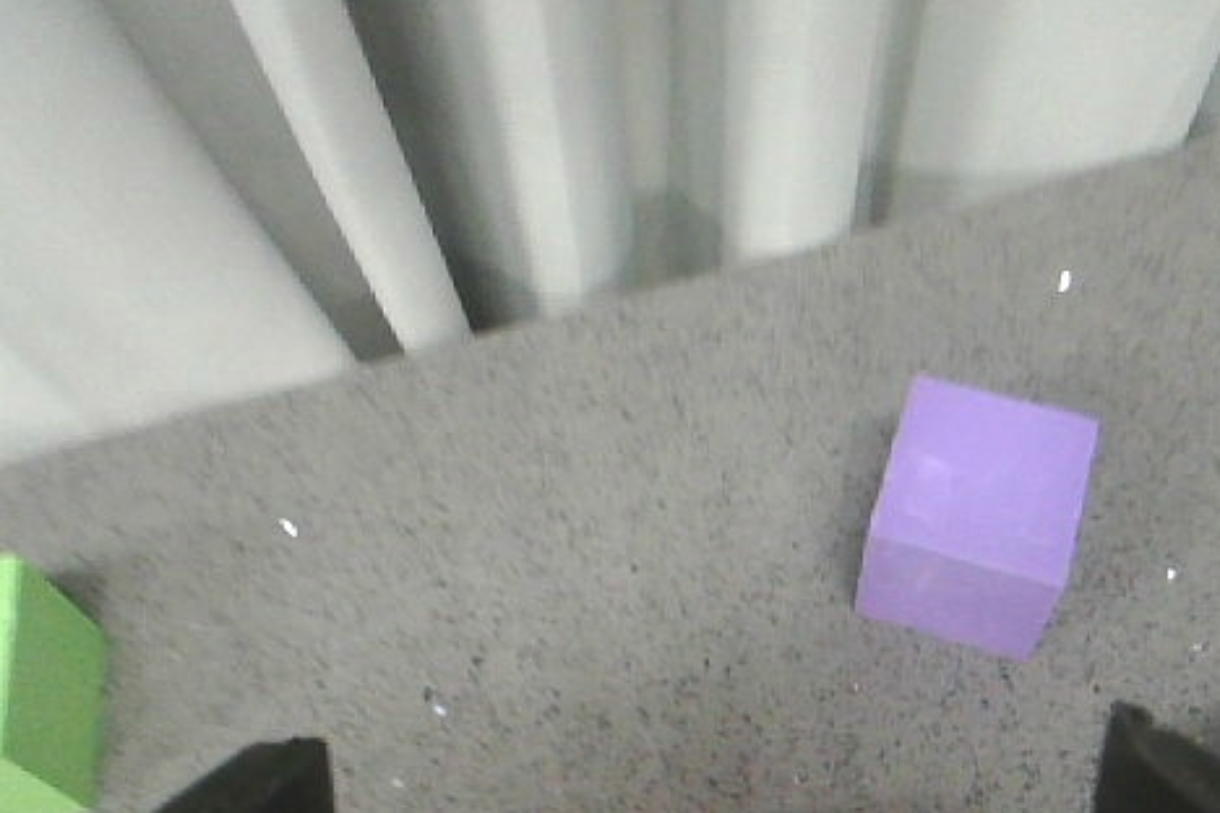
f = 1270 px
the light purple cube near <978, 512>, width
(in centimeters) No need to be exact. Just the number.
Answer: 6
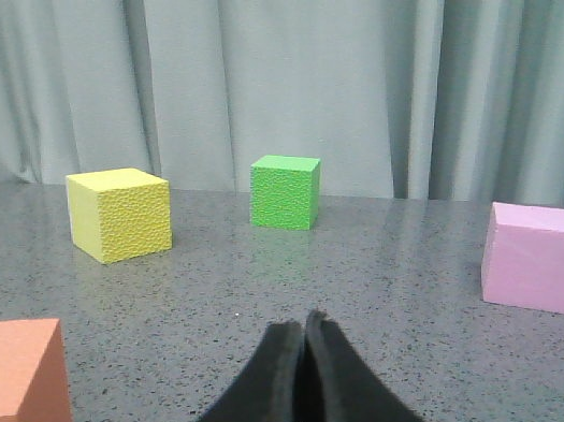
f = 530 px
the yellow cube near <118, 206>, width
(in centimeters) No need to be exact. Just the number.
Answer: 8
